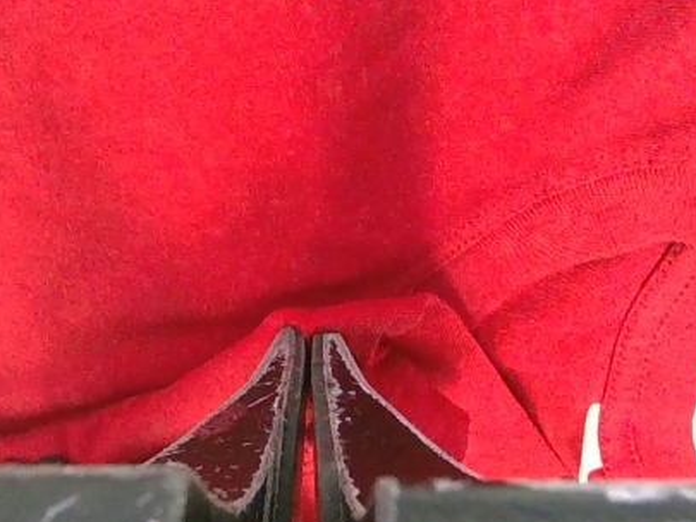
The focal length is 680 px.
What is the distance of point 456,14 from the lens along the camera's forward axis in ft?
0.453

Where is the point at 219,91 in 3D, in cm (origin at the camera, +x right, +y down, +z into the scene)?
(-3.0, -3.9, 15.5)

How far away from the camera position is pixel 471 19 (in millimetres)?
138

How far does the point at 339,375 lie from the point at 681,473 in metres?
0.135

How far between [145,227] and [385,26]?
0.275 feet

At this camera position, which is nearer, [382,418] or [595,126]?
[382,418]

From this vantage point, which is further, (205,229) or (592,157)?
(205,229)

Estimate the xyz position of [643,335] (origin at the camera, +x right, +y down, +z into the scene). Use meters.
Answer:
(0.075, 0.019, 0.173)

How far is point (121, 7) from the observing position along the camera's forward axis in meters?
0.146

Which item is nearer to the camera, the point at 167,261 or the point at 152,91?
the point at 152,91

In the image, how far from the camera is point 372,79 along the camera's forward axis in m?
0.149

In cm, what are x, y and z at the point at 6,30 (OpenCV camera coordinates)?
(-7.9, -5.4, 15.2)

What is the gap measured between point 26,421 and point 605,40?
208 millimetres

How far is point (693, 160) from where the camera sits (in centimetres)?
14.3

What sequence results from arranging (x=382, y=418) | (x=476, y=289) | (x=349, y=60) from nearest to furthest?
(x=382, y=418)
(x=349, y=60)
(x=476, y=289)

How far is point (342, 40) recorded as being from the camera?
0.473 feet

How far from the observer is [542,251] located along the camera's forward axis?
16.0cm

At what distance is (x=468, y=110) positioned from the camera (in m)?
0.148

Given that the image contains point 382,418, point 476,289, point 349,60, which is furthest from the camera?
point 476,289

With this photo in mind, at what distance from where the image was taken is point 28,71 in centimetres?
15.7

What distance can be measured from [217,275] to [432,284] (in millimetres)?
59

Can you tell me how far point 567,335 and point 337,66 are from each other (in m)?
0.091
